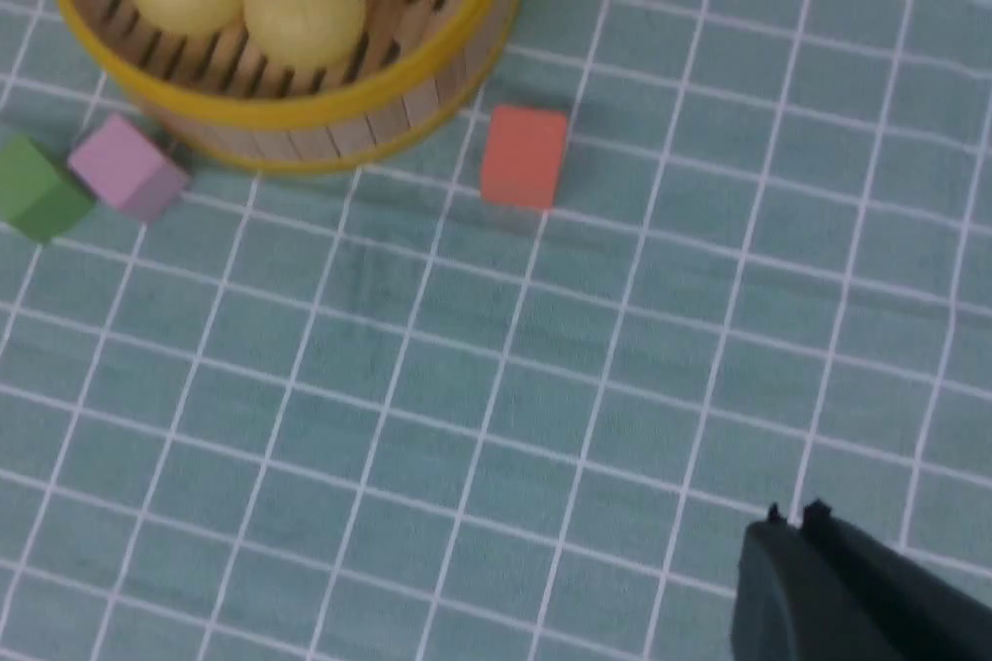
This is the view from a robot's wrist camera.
Query: Suppose the orange foam cube @ column 526, row 130 stays put and the yellow bun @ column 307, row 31 is blown toward it. Would the yellow bun drift to the right in the photo?
Result: Yes.
Query: If I poke the right side of the orange foam cube @ column 526, row 130, as seen in the image, does it move closer to the yellow bun?
Result: Yes.
